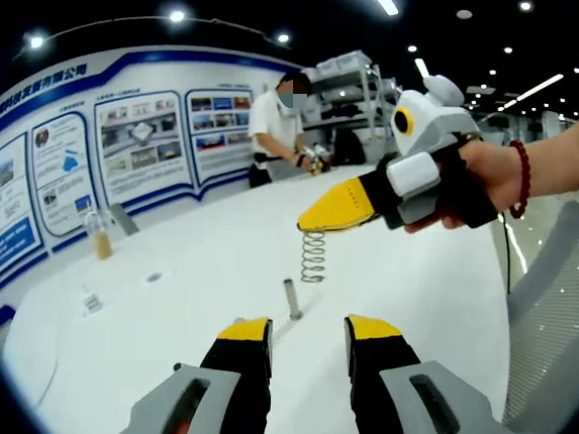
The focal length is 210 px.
What's the camera depth reading for the spot at pixel (124, 163)? -> 1.54 m.
Depth reading at the spot at pixel (234, 230)? -> 0.62 m.
Depth estimate for the spot at pixel (210, 225), please. -> 0.72 m.
distance from camera to the spot at pixel (207, 145)? -> 2.20 m.
Which one's further back, the spot at pixel (234, 240) or the spot at pixel (171, 99)? -> The spot at pixel (171, 99).
What is the distance between the camera and the spot at pixel (127, 199)? -> 1.62 m.
what is distance between the spot at pixel (171, 99) and the spot at pixel (210, 225) -> 1.91 m.
